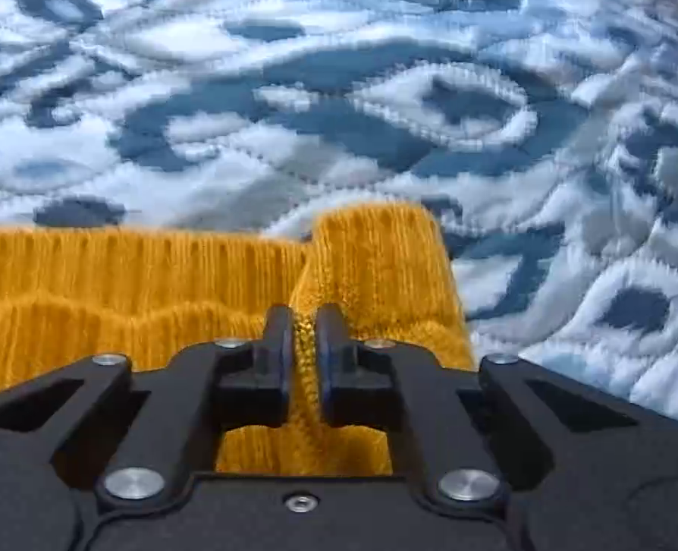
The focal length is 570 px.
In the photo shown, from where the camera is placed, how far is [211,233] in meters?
0.191

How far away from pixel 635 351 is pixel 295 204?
0.147 metres

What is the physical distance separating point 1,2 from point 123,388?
0.272 meters

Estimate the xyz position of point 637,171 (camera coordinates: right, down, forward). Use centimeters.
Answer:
(15.6, -4.9, 26.1)

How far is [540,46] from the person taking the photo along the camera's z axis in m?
0.304

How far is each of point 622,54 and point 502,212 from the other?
19.8 centimetres

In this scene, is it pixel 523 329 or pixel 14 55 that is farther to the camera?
pixel 14 55

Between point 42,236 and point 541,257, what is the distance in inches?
7.33

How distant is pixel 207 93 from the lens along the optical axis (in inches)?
8.94

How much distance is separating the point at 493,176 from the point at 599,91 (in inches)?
4.72

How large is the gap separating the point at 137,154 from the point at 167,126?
0.019 meters

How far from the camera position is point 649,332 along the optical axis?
8.23 inches

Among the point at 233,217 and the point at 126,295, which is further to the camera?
the point at 233,217

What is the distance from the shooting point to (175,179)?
0.657ft

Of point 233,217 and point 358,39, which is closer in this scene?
point 233,217

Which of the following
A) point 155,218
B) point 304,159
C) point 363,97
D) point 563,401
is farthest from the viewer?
point 363,97

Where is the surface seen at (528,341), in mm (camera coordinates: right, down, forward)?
(68, 25, 197)

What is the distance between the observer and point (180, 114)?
0.713ft

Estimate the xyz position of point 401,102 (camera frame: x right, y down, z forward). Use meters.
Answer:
(0.029, -0.078, 0.248)

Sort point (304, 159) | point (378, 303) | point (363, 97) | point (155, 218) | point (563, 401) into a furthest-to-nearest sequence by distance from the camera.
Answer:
point (363, 97) > point (304, 159) > point (155, 218) > point (378, 303) > point (563, 401)

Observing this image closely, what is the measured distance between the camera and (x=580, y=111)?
0.913ft

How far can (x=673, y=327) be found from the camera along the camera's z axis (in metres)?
0.213

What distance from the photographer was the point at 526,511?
2.36 inches
